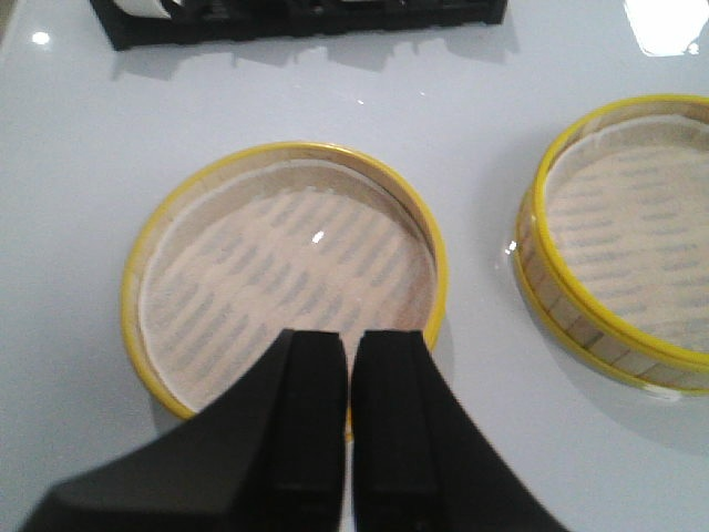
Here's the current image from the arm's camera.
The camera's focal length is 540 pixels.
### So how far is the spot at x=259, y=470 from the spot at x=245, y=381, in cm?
Close to 2.1 centimeters.

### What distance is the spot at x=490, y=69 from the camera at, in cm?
The spot at x=490, y=69 sits about 53.2 centimeters away.

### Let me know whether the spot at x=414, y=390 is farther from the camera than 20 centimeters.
No.

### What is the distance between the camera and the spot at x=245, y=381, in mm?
It's about 91 millimeters away.

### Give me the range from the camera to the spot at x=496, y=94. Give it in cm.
Close to 51.6 centimeters.

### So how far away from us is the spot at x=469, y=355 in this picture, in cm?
40.0 centimeters or so.

